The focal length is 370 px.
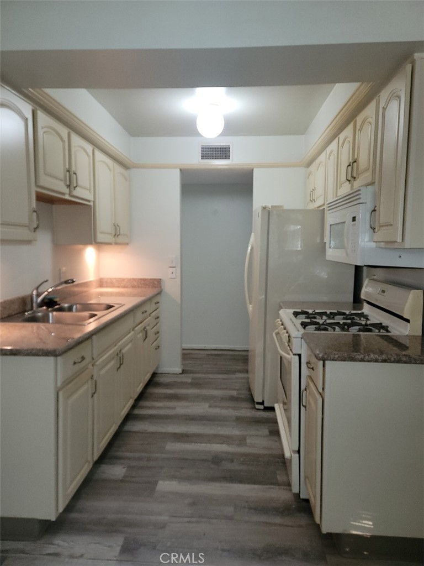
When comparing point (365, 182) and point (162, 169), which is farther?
point (162, 169)

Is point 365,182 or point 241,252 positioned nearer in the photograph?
point 365,182

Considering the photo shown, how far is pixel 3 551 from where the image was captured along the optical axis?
1.68m

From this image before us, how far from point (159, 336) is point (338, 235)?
220 cm

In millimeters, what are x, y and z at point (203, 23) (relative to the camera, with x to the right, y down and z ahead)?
(-38, -1141, 1620)

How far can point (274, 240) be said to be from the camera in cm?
307

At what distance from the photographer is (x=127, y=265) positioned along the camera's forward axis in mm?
3996

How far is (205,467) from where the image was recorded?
232cm

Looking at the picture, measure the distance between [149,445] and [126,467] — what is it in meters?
0.28

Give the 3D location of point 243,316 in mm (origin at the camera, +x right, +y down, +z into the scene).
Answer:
(426, 456, 4941)

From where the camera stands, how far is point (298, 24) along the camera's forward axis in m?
1.60

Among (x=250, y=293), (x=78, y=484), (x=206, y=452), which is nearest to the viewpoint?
(x=78, y=484)

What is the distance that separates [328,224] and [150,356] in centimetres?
201

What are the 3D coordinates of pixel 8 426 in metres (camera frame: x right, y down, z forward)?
(-0.94, 0.66, 1.69)

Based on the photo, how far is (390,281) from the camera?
8.05 feet

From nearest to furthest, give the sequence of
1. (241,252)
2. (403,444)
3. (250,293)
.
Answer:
(403,444) → (250,293) → (241,252)

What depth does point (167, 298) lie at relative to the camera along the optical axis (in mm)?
4004

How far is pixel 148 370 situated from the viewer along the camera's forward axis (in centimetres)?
342

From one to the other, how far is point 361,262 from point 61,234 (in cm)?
220

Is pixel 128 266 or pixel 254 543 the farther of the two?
pixel 128 266

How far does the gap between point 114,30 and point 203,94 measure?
4.02 feet

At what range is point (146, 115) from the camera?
324 cm

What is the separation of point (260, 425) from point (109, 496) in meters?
1.26
